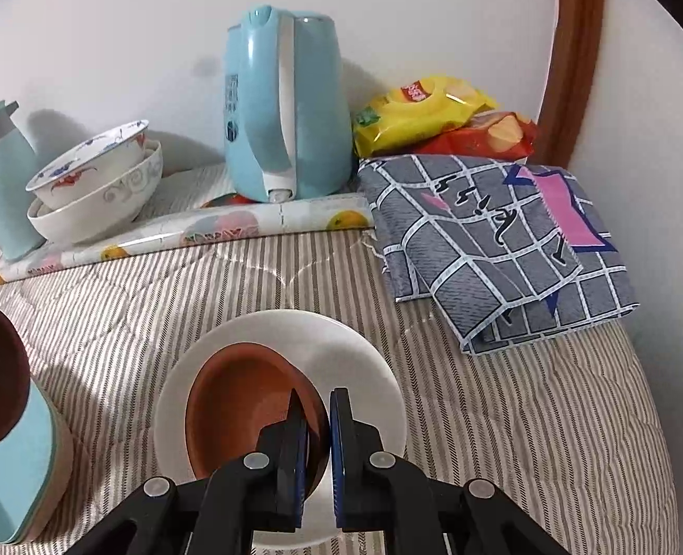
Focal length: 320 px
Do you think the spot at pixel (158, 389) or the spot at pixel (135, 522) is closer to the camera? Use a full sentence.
Between the spot at pixel (135, 522) and the spot at pixel (158, 389), the nearer to the camera turns out to be the spot at pixel (135, 522).
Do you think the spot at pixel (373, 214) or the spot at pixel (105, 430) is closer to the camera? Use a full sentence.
Between the spot at pixel (105, 430) and the spot at pixel (373, 214), the nearer to the camera turns out to be the spot at pixel (105, 430).
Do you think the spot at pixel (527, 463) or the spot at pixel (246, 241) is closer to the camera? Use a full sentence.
Between the spot at pixel (246, 241) and the spot at pixel (527, 463), the nearer to the camera turns out to be the spot at pixel (527, 463).
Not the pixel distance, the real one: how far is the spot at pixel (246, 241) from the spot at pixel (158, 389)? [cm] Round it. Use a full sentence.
The distance from the spot at pixel (246, 241) to the spot at pixel (158, 389) is 16 centimeters.
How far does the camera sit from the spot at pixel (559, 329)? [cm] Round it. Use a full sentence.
The camera is separated from the spot at pixel (559, 329) by 24 centimeters.
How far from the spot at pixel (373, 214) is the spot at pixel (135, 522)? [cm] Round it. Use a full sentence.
From the spot at pixel (135, 522) to the spot at pixel (373, 214) it is 26 centimeters.
